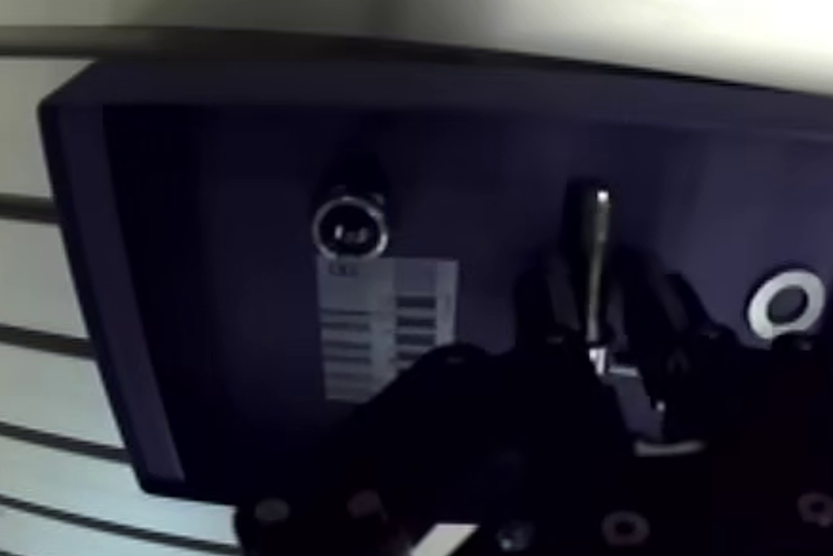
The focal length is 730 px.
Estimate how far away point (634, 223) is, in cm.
17.9
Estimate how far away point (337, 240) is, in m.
0.171
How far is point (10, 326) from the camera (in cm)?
20.7
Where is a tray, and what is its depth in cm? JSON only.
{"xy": [90, 277], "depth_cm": 15.6}
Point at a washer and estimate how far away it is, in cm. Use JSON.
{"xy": [784, 305], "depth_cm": 19.0}
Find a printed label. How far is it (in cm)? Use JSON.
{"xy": [387, 324], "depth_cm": 19.3}
